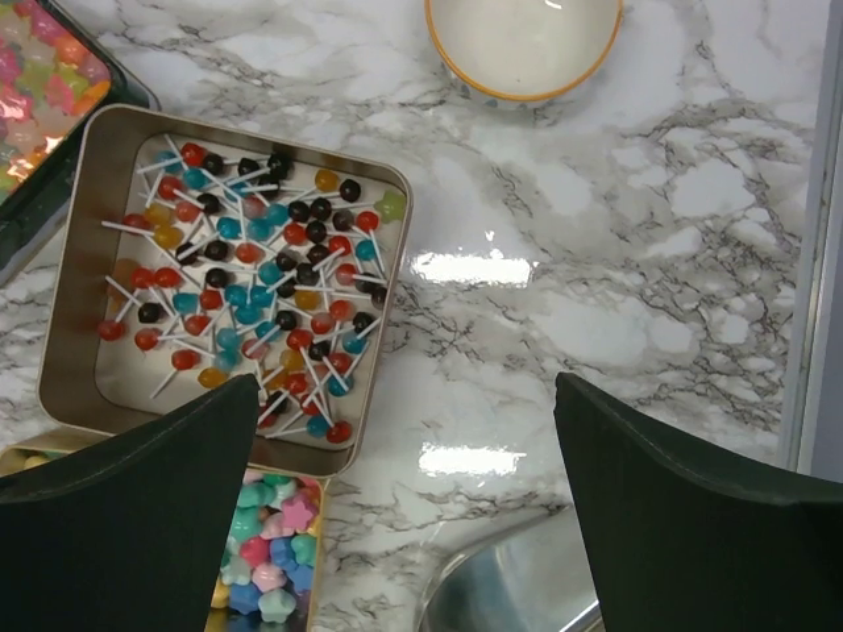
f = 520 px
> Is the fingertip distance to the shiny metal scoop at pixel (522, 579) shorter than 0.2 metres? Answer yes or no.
No
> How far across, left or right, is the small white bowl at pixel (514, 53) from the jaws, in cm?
Estimate: 6.5 centimetres to the right.
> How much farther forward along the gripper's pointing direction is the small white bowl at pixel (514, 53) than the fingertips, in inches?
Approx. 10.2 inches.
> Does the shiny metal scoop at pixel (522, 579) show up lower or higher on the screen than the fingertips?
The shiny metal scoop at pixel (522, 579) is lower in the picture.
